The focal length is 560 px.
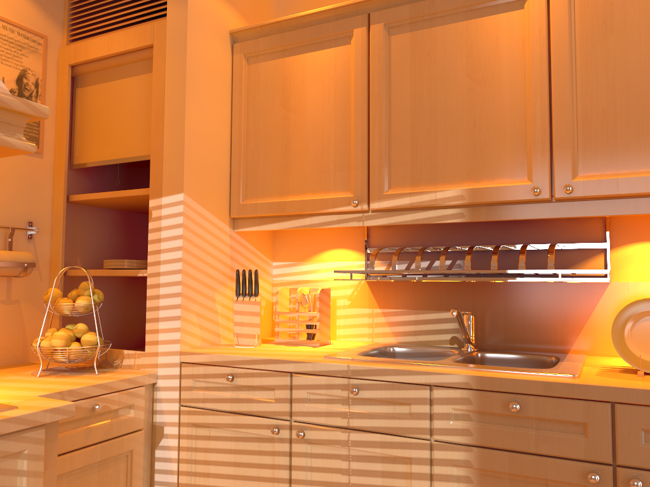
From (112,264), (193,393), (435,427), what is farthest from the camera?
(112,264)

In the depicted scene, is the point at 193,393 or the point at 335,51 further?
the point at 335,51

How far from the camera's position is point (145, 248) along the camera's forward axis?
110 inches

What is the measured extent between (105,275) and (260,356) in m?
0.79

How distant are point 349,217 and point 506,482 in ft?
3.26

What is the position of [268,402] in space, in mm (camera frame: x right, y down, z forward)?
(-179, 509, 1794)

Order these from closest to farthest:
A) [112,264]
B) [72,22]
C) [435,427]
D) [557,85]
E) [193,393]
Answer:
[435,427]
[557,85]
[193,393]
[112,264]
[72,22]

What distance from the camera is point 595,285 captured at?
1.93 meters

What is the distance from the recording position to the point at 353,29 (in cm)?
204

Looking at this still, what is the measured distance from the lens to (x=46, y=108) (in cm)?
152

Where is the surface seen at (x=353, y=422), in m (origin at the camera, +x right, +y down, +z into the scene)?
(0.08, 0.53, 1.66)

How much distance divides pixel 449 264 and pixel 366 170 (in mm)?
506

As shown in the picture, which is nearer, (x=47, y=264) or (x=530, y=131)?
(x=530, y=131)

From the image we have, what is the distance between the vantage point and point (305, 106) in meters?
2.12

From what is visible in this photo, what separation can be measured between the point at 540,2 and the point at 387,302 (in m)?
1.19

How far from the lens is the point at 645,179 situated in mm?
1586

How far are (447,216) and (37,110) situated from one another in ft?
4.14

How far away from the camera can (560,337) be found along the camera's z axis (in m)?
1.96

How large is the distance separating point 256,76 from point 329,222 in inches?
26.6

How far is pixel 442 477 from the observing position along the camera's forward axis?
1.53 meters

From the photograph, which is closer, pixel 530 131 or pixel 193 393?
pixel 530 131

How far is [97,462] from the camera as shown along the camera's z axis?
1776mm

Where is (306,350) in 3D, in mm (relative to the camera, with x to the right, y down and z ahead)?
(-67, 382, 2012)
